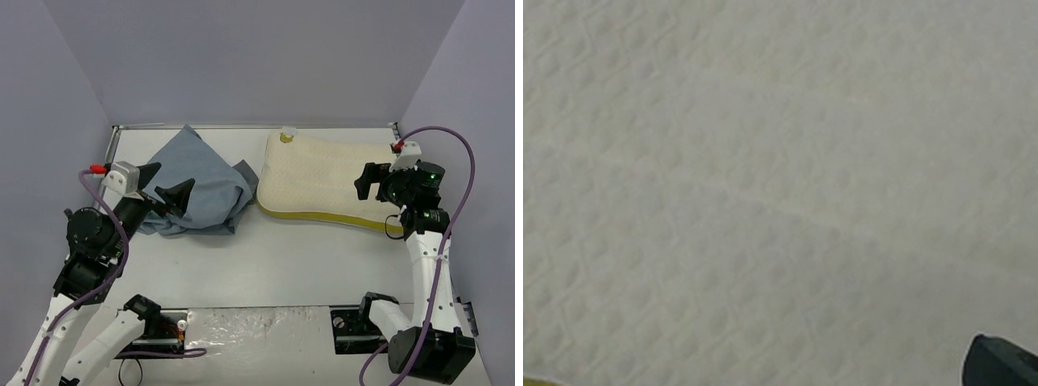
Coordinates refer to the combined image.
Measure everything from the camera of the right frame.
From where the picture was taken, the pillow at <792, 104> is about 33.6 cm away.
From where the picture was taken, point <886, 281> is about 30.6 cm away.
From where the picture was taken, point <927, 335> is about 29.7 cm away.
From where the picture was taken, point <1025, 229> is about 31.3 cm away.
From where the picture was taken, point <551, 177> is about 32.1 cm away.
